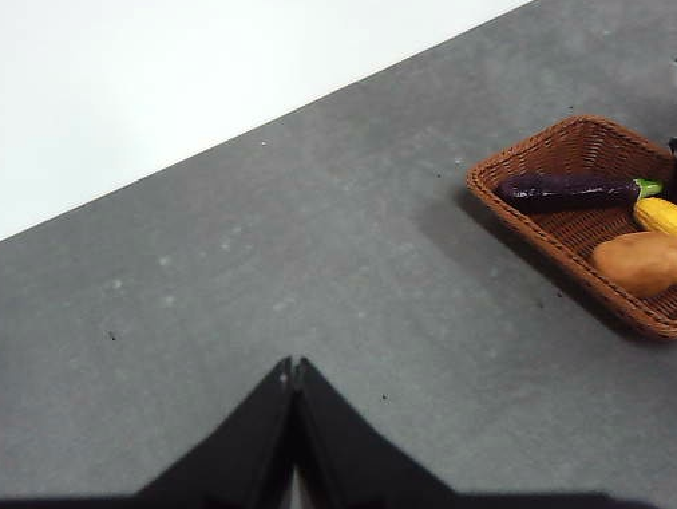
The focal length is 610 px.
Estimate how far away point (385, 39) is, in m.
0.974
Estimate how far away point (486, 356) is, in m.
0.593
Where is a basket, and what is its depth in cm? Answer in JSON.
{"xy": [571, 149], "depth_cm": 74.6}
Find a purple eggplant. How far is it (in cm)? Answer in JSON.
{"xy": [565, 192], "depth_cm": 67.0}
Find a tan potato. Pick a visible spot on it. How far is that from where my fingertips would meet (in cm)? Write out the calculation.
Where the fingertips would meet: pixel (293, 378), depth ≈ 13.3 cm
Tan potato: pixel (644, 264), depth ≈ 56.2 cm
Ahead = object depth − fingertip depth = 56.2 − 13.3 = 42.9 cm
Right of the fingertips ≈ 32.2 cm
Down from the fingertips ≈ -1.9 cm
Straight-line distance = √(ahead² + right² + down²) = √(42.9² + 32.2² + (-1.9)²) = 53.7 cm
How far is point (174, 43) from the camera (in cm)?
82.3
